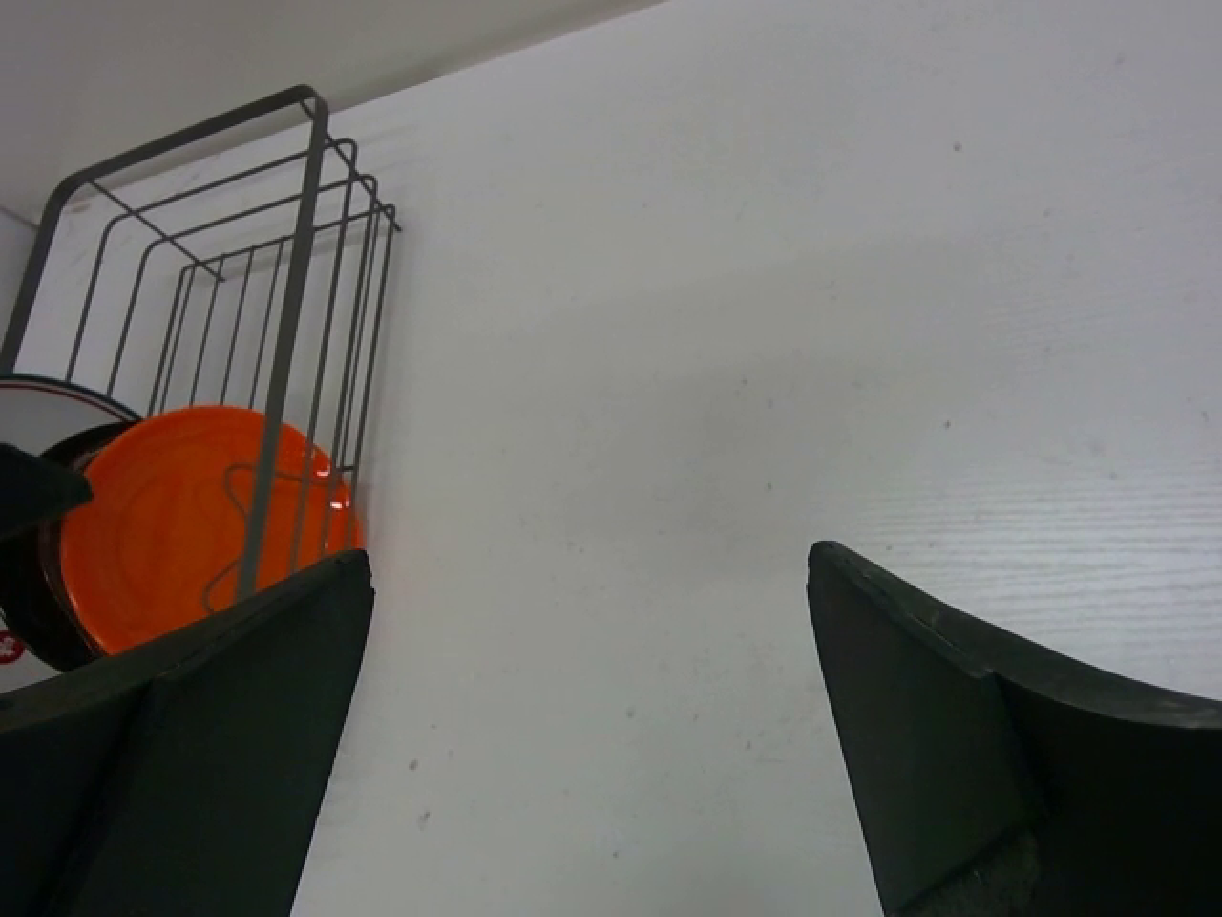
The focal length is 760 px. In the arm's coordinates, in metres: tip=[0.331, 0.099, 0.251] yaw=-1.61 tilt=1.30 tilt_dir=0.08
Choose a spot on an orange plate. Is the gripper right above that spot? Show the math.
Orange plate: at (149, 553)
Where the gripper would land: (801, 684)
Gap right in the image ≈ -0.300 m
Gap up in the image ≈ 0.067 m
Image right, in the arm's axes = (cos(yaw), sin(yaw)) = (cos(-1.61), sin(-1.61)) = (-0.039, -0.999)
Image up, in the arm's axes = (-sin(yaw), cos(yaw)) = (0.999, -0.039)
Move = gap right × image right + gap up × image up = -0.300 × (-0.039, -0.999) + 0.067 × (0.999, -0.039) = (0.079, 0.297) m
Target = tip + move = (0.331, 0.099) + (0.079, 0.297) = (0.410, 0.396) m
Length of the move = √(0.079² + 0.297²) = 0.307 m
Lined up (within 0.02 m)? 0.307 ≥ 0.02, so no
